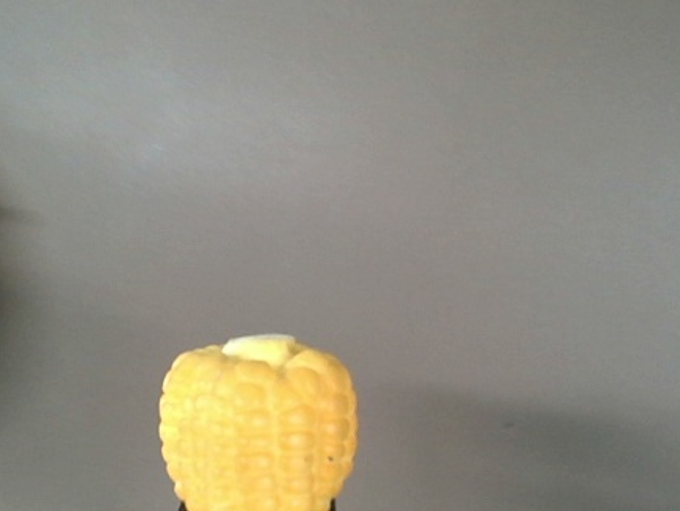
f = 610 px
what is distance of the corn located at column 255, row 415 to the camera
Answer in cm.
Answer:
13.0 cm
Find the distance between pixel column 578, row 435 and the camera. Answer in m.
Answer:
0.365 m
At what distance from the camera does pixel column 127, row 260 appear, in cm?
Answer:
39.1 cm
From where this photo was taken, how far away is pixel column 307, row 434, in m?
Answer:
0.131 m
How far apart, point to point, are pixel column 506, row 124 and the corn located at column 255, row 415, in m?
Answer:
0.285 m
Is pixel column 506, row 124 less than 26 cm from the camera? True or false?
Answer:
false
